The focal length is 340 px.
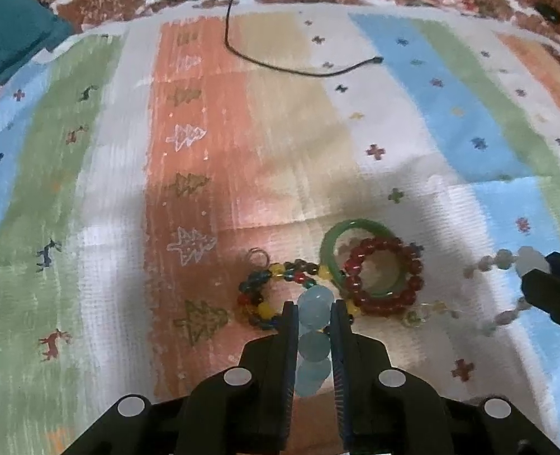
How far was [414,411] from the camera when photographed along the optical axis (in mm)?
63

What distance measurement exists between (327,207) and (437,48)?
1.291ft

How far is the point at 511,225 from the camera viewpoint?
0.979 feet

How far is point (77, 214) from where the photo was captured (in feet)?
0.946

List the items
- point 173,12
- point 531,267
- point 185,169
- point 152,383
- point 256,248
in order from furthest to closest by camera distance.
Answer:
point 173,12, point 185,169, point 256,248, point 152,383, point 531,267

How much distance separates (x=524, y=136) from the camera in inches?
14.74

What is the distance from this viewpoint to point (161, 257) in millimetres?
274

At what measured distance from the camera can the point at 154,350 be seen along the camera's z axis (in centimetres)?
23.3

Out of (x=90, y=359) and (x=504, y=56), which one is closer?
(x=90, y=359)

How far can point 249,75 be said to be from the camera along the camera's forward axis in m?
0.400

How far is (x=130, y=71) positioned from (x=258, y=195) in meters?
0.276

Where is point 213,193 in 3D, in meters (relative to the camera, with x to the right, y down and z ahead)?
(-0.061, -0.031, 0.310)

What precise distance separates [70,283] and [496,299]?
0.378m

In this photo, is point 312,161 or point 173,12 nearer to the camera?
point 312,161

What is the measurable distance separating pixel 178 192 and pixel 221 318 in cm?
12.6

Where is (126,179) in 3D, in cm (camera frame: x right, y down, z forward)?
(-15.2, -4.7, 31.3)

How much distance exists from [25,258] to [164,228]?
0.499 ft

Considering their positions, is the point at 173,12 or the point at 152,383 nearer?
the point at 152,383

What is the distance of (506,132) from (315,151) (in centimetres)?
26.9

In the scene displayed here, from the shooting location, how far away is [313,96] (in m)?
0.384

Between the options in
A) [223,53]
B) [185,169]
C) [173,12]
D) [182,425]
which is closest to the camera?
[182,425]

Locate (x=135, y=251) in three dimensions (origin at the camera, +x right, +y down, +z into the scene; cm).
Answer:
(-12.4, 2.0, 27.5)

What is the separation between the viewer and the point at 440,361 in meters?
0.237
